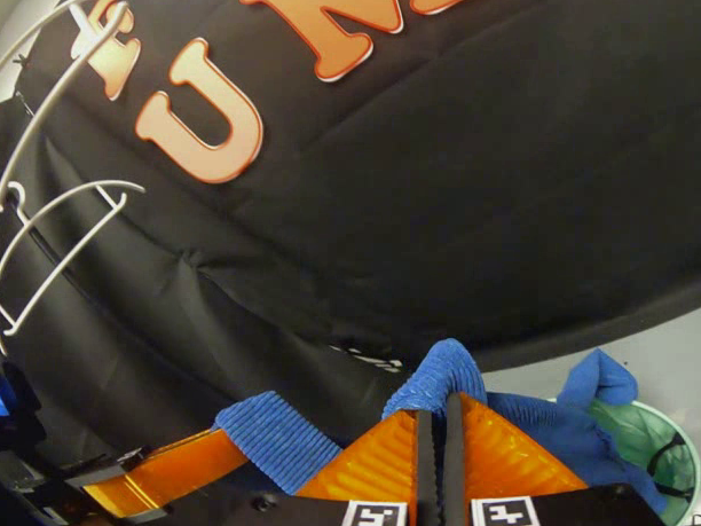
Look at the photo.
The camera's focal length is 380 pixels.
the point at (353, 327) depth from viewpoint (millimeters) = 1085
less depth (the point at (536, 364) vs the point at (684, 106)) = point at (684, 106)
distant one of the point at (362, 45), the point at (168, 415) = point at (168, 415)
lens-to-point at (680, 94) distance (millimeters) = 411
distance camera to the point at (629, 94) (millimeters) = 462
distance between the point at (684, 106) and the point at (629, 94) (millimeters) = 134
estimated 3D distance, the point at (362, 45) to the point at (168, 415) (millimeters) = 1126
